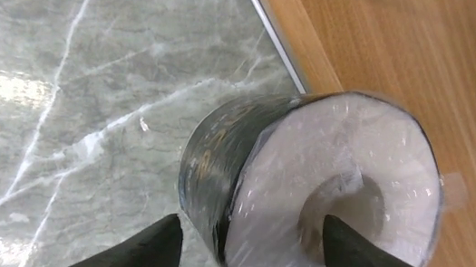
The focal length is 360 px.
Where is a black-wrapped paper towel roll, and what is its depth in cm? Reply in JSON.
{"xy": [271, 164], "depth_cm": 12.2}
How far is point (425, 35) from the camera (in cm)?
24.5
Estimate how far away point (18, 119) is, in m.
0.186
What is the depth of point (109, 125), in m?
0.201
